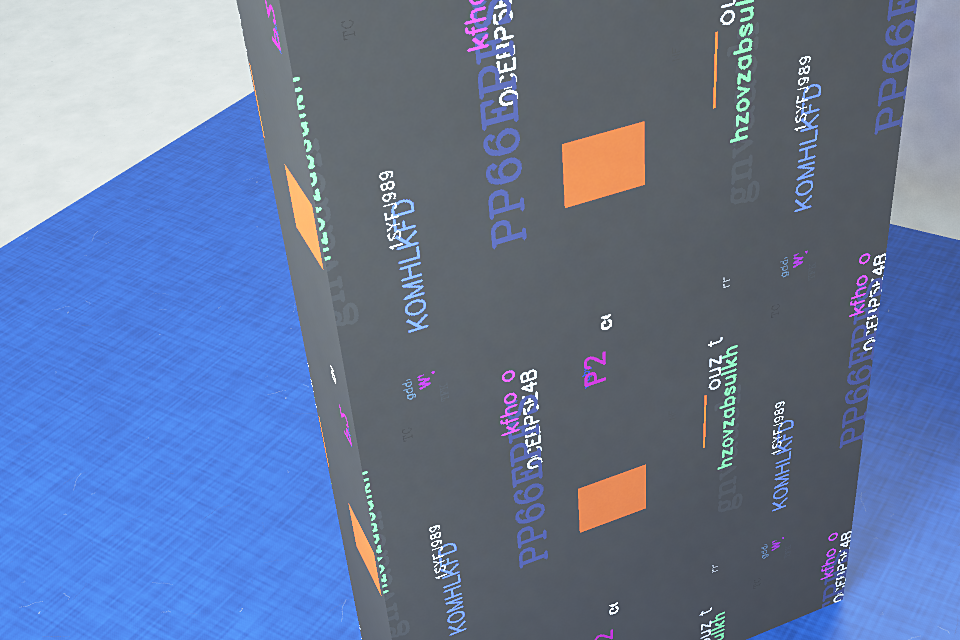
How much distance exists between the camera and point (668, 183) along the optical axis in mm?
369

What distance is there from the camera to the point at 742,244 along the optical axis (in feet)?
1.289

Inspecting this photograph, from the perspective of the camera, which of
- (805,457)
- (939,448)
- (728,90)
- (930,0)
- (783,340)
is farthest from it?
(930,0)

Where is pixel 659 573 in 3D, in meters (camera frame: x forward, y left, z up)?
(0.460, -0.063, -0.090)

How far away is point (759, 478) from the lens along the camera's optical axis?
17.91 inches

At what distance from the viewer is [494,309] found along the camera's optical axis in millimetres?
367

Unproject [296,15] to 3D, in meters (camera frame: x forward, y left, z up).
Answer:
(0.299, 0.042, 0.070)

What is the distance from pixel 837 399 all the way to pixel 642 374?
0.086 metres

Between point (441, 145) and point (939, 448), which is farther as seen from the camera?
point (939, 448)

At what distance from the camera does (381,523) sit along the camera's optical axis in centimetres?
39.3

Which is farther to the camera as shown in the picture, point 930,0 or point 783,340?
point 930,0

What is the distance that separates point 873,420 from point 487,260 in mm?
310

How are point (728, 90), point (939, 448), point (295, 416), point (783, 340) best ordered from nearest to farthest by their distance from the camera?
point (728, 90), point (783, 340), point (939, 448), point (295, 416)

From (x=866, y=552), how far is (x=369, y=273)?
0.951ft

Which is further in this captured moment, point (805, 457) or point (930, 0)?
point (930, 0)

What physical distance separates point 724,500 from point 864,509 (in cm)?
13.1

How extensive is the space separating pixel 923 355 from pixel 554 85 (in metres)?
0.368

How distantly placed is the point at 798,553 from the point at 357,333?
0.220 m

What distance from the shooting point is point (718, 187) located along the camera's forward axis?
14.84 inches

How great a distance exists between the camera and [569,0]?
0.325 m

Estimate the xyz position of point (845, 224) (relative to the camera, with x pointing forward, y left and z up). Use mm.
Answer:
(406, -114, 30)

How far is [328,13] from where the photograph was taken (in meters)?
0.302

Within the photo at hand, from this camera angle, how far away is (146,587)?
552 mm
